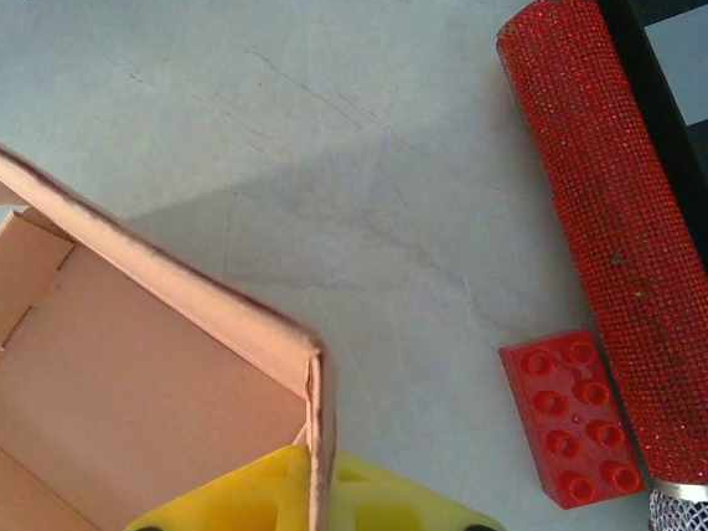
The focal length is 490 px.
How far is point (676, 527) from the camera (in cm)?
16.8
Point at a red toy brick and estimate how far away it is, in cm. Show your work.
Location: (582, 452)
Edge pixels: (546, 339), (598, 500)
Size in the image = sqrt((598 - 546)**2 + (500 - 339)**2) = 169 px
True size ~ 6.2 cm
Depth = focal length * true size / size in the image = 490 * 6.2 / 169 = 18.0 cm
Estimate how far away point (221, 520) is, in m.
0.07
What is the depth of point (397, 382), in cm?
21.5
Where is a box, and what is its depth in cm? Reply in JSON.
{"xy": [94, 379], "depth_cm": 23.2}
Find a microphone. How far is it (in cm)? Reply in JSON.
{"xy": [601, 73], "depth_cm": 17.9}
